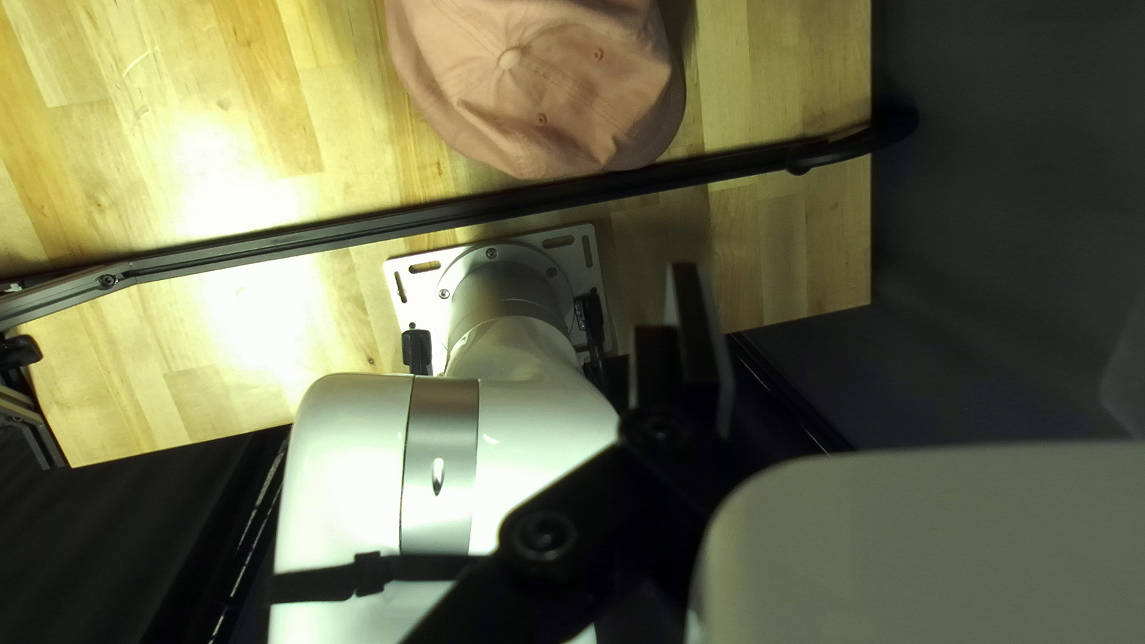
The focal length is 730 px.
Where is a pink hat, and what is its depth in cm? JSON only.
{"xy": [525, 34], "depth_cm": 44.2}
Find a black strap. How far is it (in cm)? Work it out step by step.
Pixel: (319, 585)
Opposite edges: (269, 592), (466, 555)
Apparent span = √((466 − 269)² + (592 − 555)²) = 200 px
True span ≈ 9.6 cm
Distance = focal length × true span / apparent span = 730 × 9.6 / 200 = 35.0 cm
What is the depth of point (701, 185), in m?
0.660
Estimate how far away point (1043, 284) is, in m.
0.518
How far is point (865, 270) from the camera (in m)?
0.719
